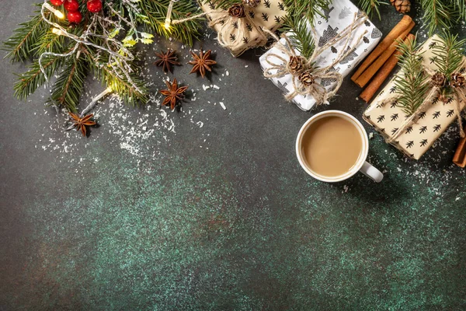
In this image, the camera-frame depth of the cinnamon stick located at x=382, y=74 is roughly seventy-five centimetres.
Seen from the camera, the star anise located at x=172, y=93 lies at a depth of seventy-seven centimetres.
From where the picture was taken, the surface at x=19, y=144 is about eighty-one centimetres away.
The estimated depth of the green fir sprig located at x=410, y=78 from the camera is sixty-eight centimetres.
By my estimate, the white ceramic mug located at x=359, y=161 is seventy-one centimetres from the camera.
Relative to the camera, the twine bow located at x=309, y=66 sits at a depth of seventy centimetres.
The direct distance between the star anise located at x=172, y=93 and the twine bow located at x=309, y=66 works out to seventeen centimetres.
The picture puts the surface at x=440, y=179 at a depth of seventy-five centimetres.
